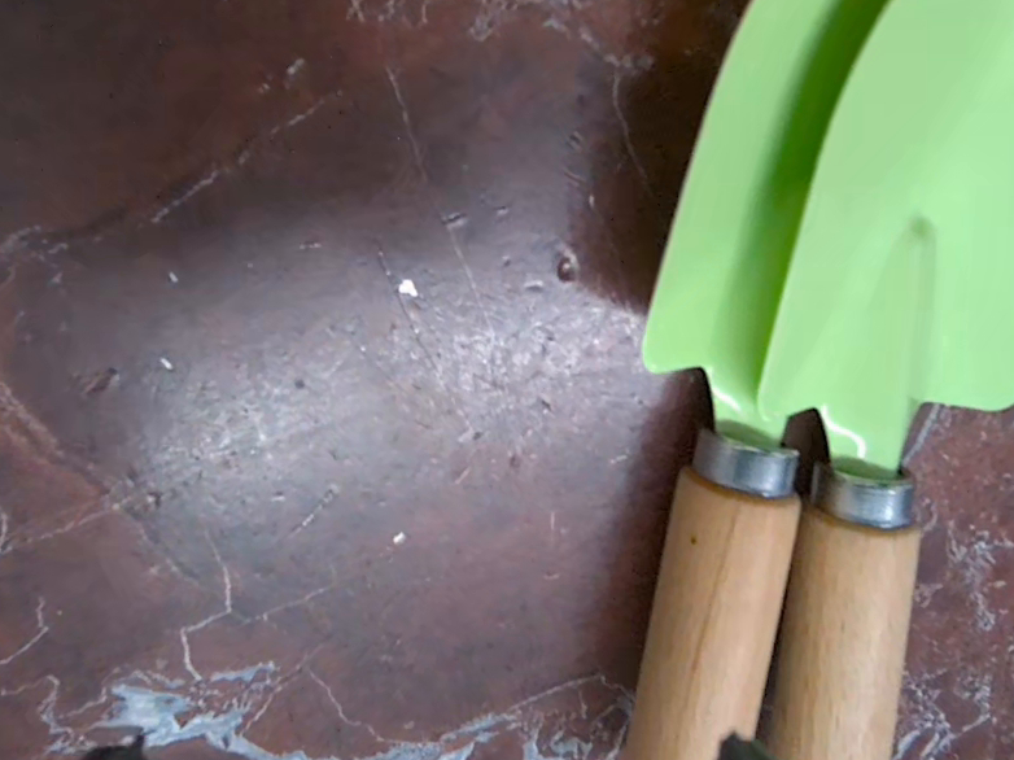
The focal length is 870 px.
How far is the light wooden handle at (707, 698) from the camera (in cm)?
16.3
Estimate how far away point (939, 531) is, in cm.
19.2
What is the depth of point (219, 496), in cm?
16.5
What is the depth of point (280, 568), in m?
0.17
